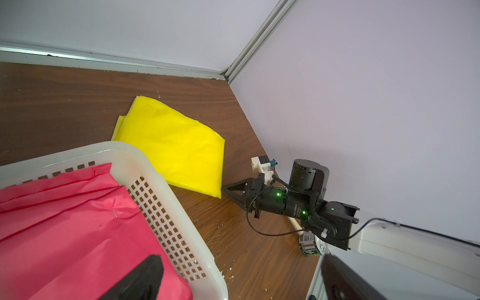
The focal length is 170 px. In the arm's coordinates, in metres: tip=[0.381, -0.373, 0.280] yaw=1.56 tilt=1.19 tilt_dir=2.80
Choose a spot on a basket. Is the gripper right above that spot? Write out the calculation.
Basket: pixel (134, 173)
Where the gripper would land: (133, 272)
Error right in the image ≈ -0.053 m
Error up in the image ≈ 0.105 m
Image right, in the arm's axes = (cos(yaw), sin(yaw)) = (cos(1.56), sin(1.56)) = (0.011, 1.000)
Image up, in the arm's axes = (-sin(yaw), cos(yaw)) = (-1.000, 0.011)
Move = error right · image right + error up · image up = -0.053 · (0.011, 1.000) + 0.105 · (-1.000, 0.011) = (-0.106, -0.052) m
Goal = tip + move = (0.381, -0.373) + (-0.106, -0.052) = (0.275, -0.425) m
Length of the move = √((-0.106)² + (-0.052)²) = 0.118 m
Lined up (within 0.02 m)? 0.118 ≥ 0.02, so no
